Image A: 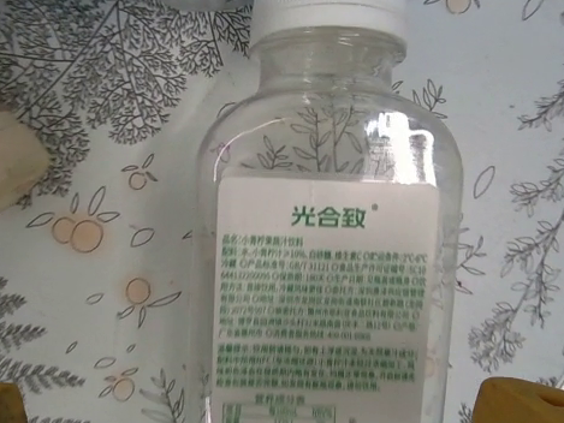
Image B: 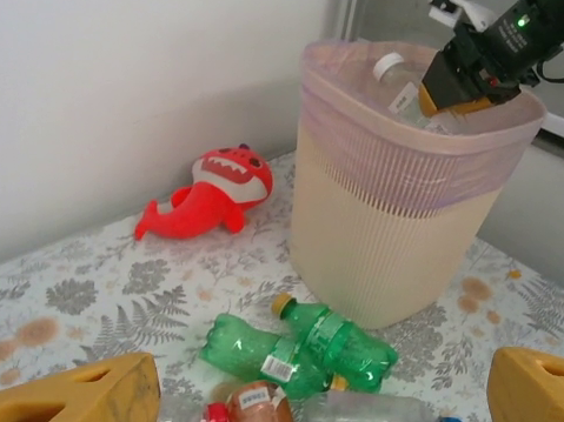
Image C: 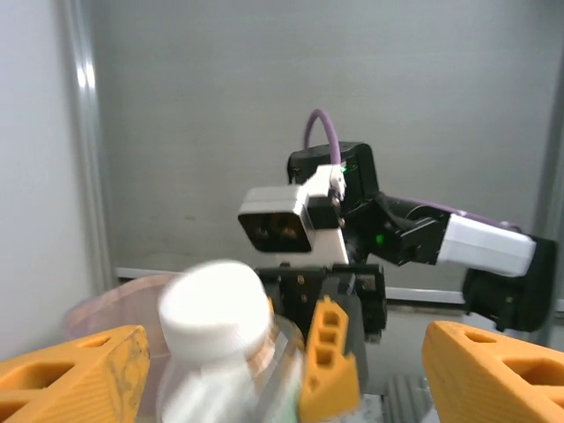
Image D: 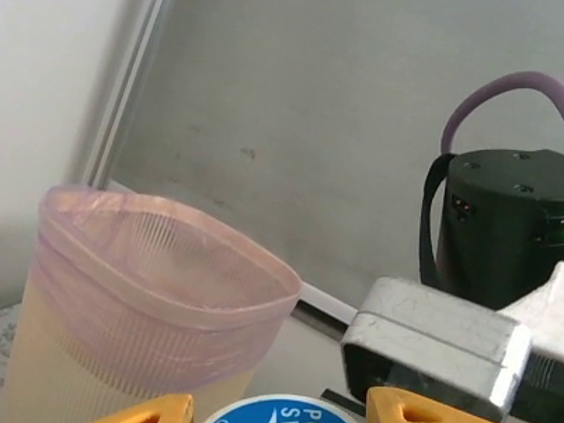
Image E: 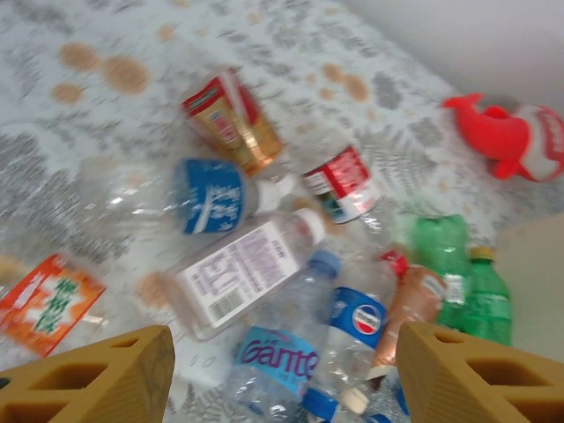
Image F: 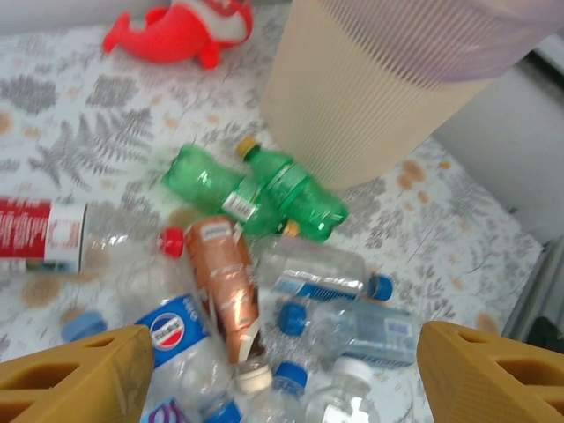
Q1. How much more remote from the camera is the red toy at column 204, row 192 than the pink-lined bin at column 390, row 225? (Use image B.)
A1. About 20.0cm.

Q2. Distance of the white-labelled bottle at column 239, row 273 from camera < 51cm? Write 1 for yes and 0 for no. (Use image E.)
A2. 1

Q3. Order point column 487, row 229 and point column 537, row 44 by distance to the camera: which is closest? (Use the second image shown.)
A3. Point column 537, row 44.

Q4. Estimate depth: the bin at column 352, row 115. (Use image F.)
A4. About 38.6cm.

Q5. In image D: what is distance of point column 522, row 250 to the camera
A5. About 20.4cm.

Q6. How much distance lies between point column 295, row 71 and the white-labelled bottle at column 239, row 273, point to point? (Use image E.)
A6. About 26.9cm.

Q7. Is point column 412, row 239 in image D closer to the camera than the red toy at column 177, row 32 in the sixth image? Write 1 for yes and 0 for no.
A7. 0

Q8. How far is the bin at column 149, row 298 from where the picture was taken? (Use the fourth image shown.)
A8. About 44.5cm.

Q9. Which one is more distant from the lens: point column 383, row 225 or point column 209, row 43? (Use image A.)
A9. Point column 209, row 43.

